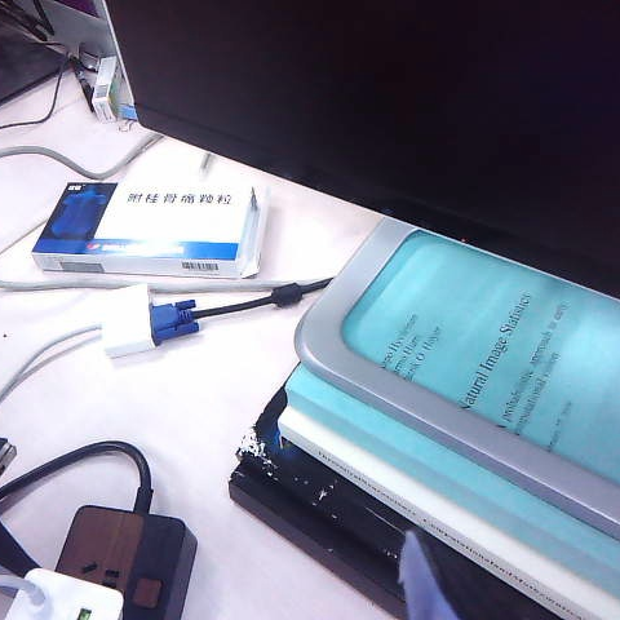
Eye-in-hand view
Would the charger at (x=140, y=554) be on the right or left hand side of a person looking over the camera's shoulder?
left
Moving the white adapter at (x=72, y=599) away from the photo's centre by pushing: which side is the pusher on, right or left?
right
